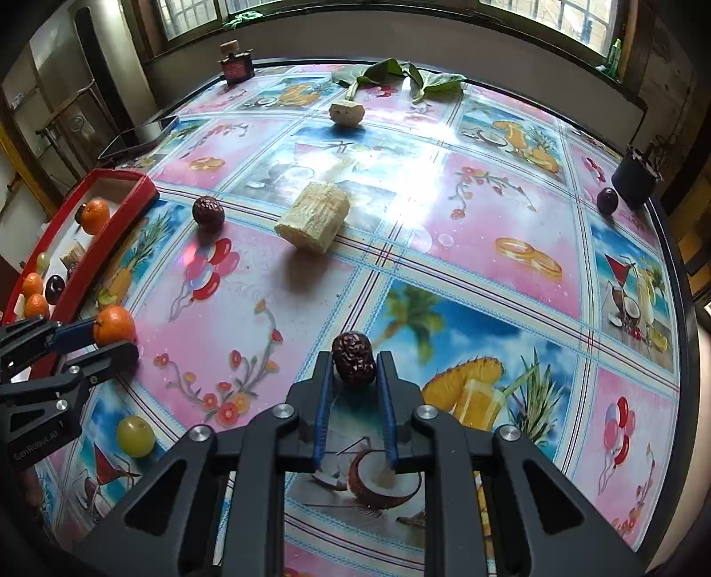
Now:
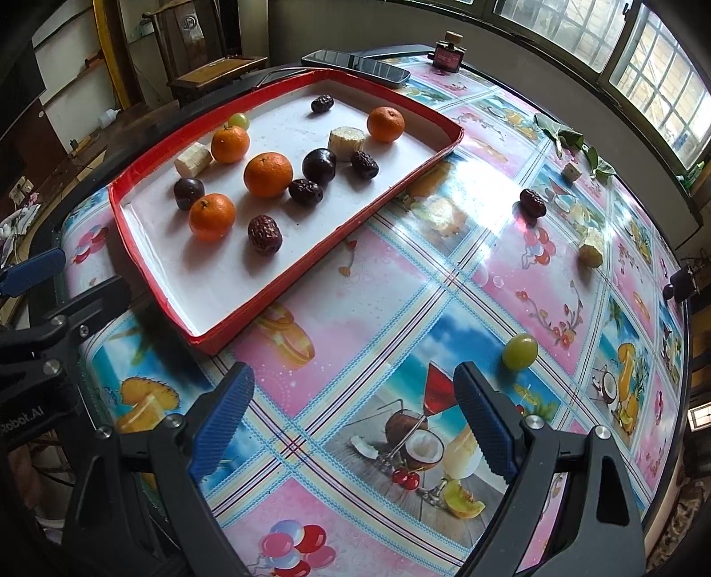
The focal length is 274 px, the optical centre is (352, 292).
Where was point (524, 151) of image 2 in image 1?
[272, 130]
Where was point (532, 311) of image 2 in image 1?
[170, 378]
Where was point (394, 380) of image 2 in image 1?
[81, 453]
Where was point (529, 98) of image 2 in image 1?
[344, 57]
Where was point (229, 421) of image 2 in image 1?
on the gripper
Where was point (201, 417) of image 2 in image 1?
on the gripper
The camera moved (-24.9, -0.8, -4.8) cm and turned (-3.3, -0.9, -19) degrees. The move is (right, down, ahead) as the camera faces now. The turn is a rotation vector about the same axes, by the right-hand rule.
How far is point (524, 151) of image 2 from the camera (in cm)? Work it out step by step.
In image 1: (272, 130)
Lens distortion: too large to triangulate
Depth: about 27.6 cm
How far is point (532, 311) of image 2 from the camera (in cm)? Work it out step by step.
In image 1: (170, 378)
Lens distortion: too large to triangulate
Depth: about 17.7 cm
